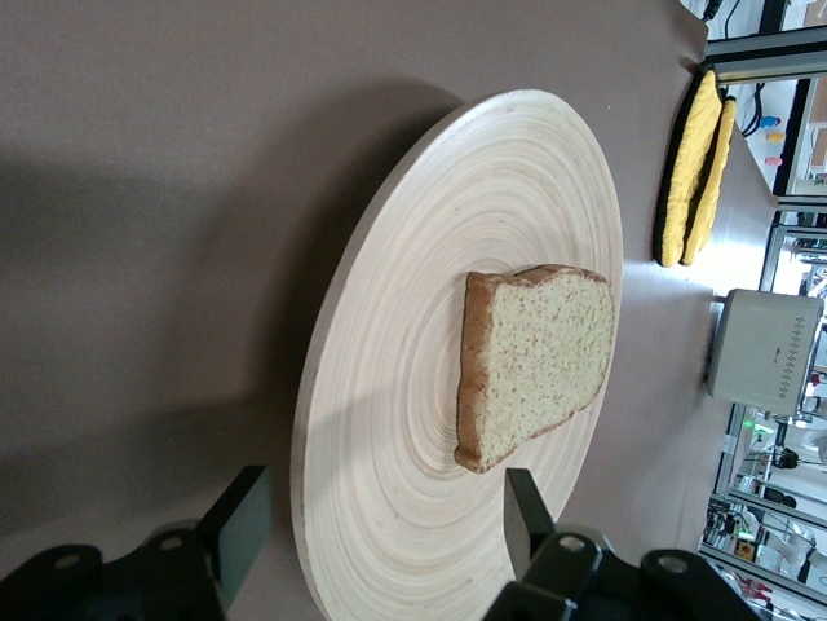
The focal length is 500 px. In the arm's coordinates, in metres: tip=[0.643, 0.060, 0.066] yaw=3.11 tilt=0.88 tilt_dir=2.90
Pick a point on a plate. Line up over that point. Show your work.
Plate: at (504, 190)
Spot straight below the gripper: (323, 472)
Gap right in the picture ≈ 0.138 m
Gap up in the picture ≈ 0.098 m
Picture right, in the arm's axes = (cos(yaw), sin(yaw)) = (cos(3.11), sin(3.11)) = (-1.000, 0.032)
Picture up, in the arm's axes = (-sin(yaw), cos(yaw)) = (-0.032, -1.000)
Move = gap right × picture right + gap up × picture up = 0.138 × (-1.000, 0.032) + 0.098 × (-0.032, -1.000) = (-0.141, -0.094) m
New position = tip + move = (0.643, 0.060) + (-0.141, -0.094) = (0.502, -0.034) m
Distance to move = √((-0.141)² + (-0.094)²) = 0.169 m
Lined up already (within 0.02 m)? 0.169 ≥ 0.02, so no
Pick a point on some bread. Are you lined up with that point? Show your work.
Bread: at (538, 326)
Spot straight below the gripper: (323, 472)
Gap right in the picture ≈ 0.172 m
Gap up in the picture ≈ 0.016 m
Picture right, in the arm's axes = (cos(yaw), sin(yaw)) = (cos(3.11), sin(3.11)) = (-1.000, 0.032)
Picture up, in the arm's axes = (-sin(yaw), cos(yaw)) = (-0.032, -1.000)
Move = gap right × picture right + gap up × picture up = 0.172 × (-1.000, 0.032) + 0.016 × (-0.032, -1.000) = (-0.173, -0.010) m
New position = tip + move = (0.643, 0.060) + (-0.173, -0.010) = (0.470, 0.050) m
Distance to move = √((-0.173)² + (-0.010)²) = 0.173 m
Lined up (within 0.02 m)? 0.173 ≥ 0.02, so no
